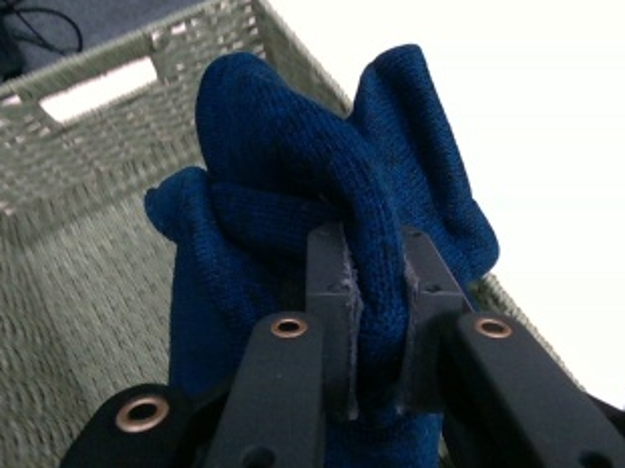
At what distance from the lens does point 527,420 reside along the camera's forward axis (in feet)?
0.172

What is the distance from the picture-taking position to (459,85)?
1.354ft

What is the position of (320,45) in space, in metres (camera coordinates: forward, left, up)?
(0.436, -0.008, 0.190)

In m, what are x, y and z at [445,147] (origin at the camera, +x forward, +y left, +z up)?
(0.130, -0.040, 0.026)

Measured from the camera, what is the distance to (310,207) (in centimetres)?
11.3

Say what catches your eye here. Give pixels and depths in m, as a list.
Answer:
- basket (21, 242): 0.362 m

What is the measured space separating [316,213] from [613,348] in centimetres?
32.4

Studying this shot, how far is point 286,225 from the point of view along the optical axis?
0.378ft

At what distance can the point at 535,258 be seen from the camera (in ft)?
1.148

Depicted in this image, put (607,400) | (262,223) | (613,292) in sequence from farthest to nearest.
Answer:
(613,292) → (607,400) → (262,223)

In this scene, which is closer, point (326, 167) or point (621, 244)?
point (326, 167)

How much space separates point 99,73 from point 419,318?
302mm

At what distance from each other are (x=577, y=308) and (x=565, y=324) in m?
0.017

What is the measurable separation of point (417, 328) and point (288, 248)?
45mm

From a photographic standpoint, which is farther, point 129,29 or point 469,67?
point 129,29

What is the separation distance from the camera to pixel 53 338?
33.0 centimetres

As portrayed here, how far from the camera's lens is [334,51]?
433 millimetres

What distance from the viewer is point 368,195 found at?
92mm
